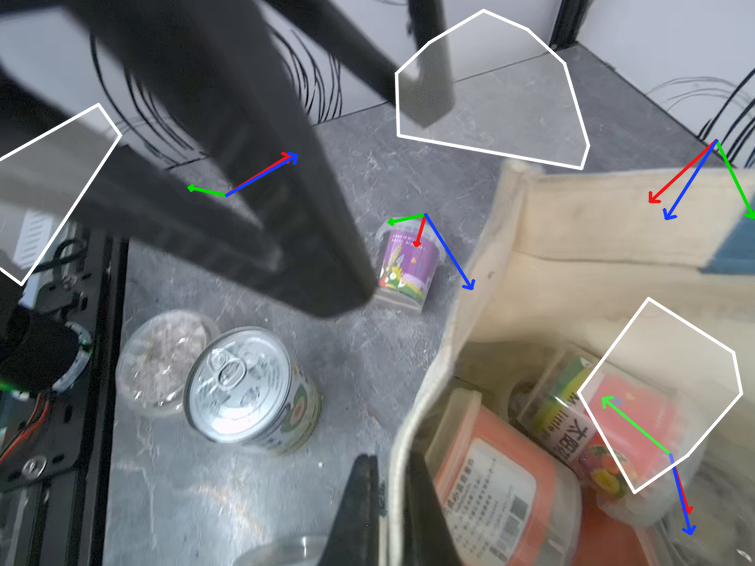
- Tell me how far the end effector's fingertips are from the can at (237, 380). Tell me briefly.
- approx 0.173 m
